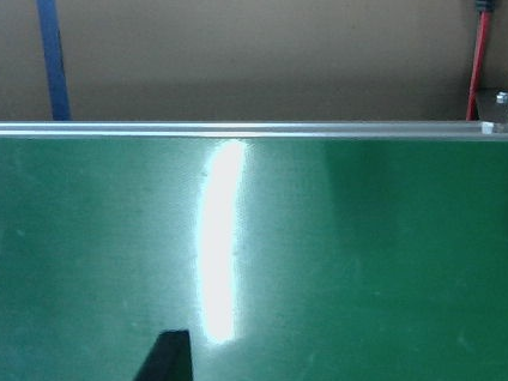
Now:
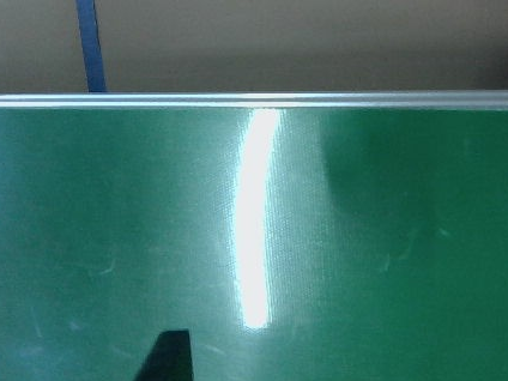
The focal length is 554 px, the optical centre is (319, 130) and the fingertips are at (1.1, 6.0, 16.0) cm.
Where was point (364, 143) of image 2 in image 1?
[326, 169]
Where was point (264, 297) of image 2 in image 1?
[236, 303]
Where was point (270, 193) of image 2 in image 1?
[239, 212]
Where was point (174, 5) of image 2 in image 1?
[138, 36]
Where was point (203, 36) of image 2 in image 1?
[168, 65]
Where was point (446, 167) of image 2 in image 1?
[395, 190]
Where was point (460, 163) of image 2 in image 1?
[406, 187]
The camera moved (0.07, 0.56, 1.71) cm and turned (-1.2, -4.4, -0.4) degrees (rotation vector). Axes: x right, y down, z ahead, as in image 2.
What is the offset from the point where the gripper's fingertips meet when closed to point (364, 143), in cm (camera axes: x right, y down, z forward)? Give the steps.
In image 1: (326, 169)
Lens distortion: small
Without the rotation = (326, 169) rotated by (1.2, 4.4, 0.4) degrees = (368, 158)
Shift in y = 158 - 143 = 15 px
Pixels from centre = 158 - 130 = 28 px
Depth = (focal length * move down - pixels from centre * move ahead) / shift = (554 * 0.56 - 28 * 1.71) / 15 = (310.24 - 47.88) / 15 = 262.36 / 15 = 17.5 cm
Right of the camera = (x - centre x) * depth / focal length = (364 - 319) * 17.5 / 554 = 1.4 cm
Down from the camera = (y - centre y) * depth / focal length = (143 - 130) * 17.5 / 554 = 0.4 cm
Offset = (right, down, depth) - fingertips = (1.4, 0.4, 17.5) - (1.1, 6.0, 16.0) = (0.3, -5.6, 1.5) cm
If I closed now, would that point be between the fingertips? no
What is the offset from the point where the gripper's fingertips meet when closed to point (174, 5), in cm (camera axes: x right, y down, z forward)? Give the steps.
In image 1: (138, 36)
Lens distortion: small
Without the rotation = (138, 36) rotated by (1.2, 4.4, 0.4) degrees = (184, 25)
Shift in y = 25 - 5 = 20 px
Pixels from centre = 25 - 130 = -105 px
Depth = (focal length * move down - pixels from centre * move ahead) / shift = (554 * 0.56 - (-105) * 1.71) / 20 = (310.24 - (-179.55)) / 20 = 489.79 / 20 = 24.5 cm
Right of the camera = (x - centre x) * depth / focal length = (174 - 319) * 24.5 / 554 = -6.4 cm
Down from the camera = (y - centre y) * depth / focal length = (5 - 130) * 24.5 / 554 = -5.5 cm
Offset = (right, down, depth) - fingertips = (-6.4, -5.5, 24.5) - (1.1, 6.0, 16.0) = (-7.5, -11.5, 8.5) cm
If I closed now, would that point be between the fingertips? no
